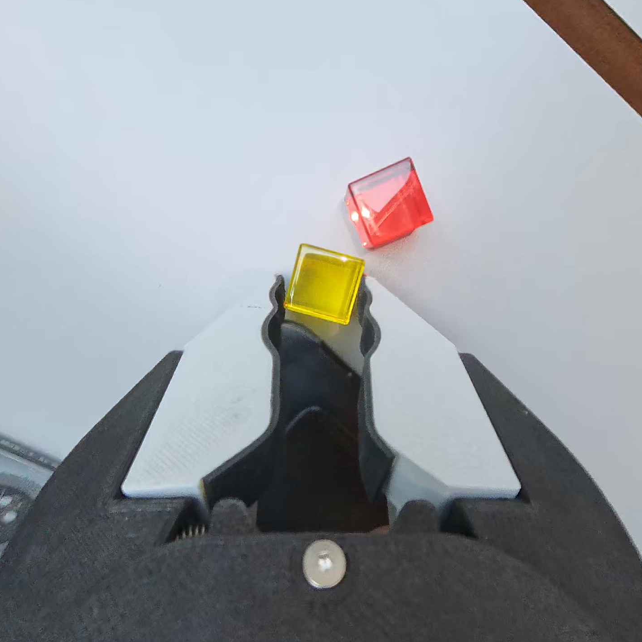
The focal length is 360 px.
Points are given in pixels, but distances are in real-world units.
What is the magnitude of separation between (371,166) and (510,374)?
4.36 inches

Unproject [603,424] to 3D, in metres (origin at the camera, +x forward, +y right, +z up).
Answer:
(0.168, 0.130, -0.047)

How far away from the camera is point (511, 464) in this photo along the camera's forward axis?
6.8cm

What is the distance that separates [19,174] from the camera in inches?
5.96

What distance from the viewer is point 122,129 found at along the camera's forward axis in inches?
5.84

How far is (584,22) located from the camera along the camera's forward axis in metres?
0.141

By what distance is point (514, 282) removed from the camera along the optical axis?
158 millimetres

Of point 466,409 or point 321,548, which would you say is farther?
point 466,409

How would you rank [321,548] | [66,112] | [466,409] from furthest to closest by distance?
[66,112] > [466,409] > [321,548]

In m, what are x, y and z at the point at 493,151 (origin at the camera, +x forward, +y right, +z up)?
(0.149, 0.071, 0.071)

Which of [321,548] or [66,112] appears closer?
[321,548]

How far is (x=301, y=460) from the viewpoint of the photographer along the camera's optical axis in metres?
0.157

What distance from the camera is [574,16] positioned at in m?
0.140

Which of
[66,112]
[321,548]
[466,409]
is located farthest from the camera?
[66,112]

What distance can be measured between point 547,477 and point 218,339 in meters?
0.079

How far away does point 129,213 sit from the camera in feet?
0.505

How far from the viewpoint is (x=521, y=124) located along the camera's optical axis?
14.7 cm

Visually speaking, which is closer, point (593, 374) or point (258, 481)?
point (258, 481)

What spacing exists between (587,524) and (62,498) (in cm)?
8.7

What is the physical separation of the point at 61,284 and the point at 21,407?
6.2 centimetres

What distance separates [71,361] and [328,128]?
15.3cm

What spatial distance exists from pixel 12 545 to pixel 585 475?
95mm

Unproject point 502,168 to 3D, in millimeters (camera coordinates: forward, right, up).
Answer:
(150, 76, 64)
